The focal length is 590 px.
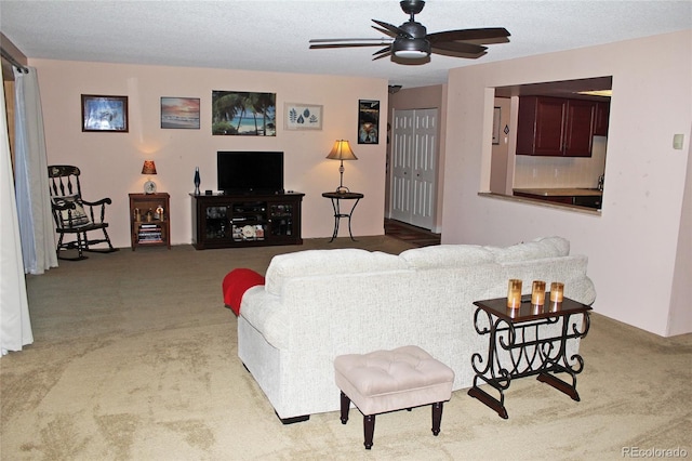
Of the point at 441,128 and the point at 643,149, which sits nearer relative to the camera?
the point at 643,149

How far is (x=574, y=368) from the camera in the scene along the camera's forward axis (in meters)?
3.97

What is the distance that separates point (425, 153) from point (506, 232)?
11.9ft

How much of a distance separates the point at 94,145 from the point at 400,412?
5894mm

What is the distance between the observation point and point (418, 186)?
1010 centimetres

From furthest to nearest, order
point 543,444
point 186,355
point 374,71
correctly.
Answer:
point 374,71 → point 186,355 → point 543,444

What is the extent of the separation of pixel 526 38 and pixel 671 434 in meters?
3.38

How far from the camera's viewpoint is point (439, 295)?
3377mm

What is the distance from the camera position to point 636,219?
4977mm

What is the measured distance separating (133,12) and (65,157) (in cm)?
372

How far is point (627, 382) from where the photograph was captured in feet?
12.5

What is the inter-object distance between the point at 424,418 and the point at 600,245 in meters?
2.90

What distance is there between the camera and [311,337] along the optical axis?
311cm

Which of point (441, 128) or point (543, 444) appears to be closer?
point (543, 444)

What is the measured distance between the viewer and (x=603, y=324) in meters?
5.04

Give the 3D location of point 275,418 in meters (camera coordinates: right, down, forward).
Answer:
(-0.39, 1.02, 3.24)

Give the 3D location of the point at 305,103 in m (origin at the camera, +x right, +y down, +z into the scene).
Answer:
(-0.58, -1.81, 8.45)

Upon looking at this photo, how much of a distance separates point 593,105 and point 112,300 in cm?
663

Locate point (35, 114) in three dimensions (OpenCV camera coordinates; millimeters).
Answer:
(-3337, -1248, 6375)

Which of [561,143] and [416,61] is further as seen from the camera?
[561,143]

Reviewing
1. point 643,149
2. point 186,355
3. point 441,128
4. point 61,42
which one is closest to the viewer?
point 186,355

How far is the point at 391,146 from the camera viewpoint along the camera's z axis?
10.8 meters

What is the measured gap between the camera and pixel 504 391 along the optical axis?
3643 millimetres
